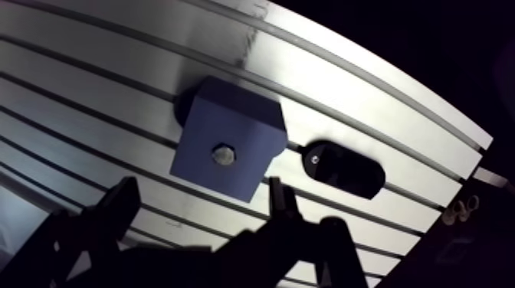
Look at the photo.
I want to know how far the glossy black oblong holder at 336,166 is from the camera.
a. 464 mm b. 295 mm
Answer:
b.
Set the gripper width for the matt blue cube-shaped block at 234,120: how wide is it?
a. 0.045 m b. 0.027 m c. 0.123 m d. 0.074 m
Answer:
d.
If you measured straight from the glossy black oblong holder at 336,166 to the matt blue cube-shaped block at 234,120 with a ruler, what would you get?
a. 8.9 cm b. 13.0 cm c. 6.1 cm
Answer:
b.
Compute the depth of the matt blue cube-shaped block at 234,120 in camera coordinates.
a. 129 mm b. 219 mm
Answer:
b.
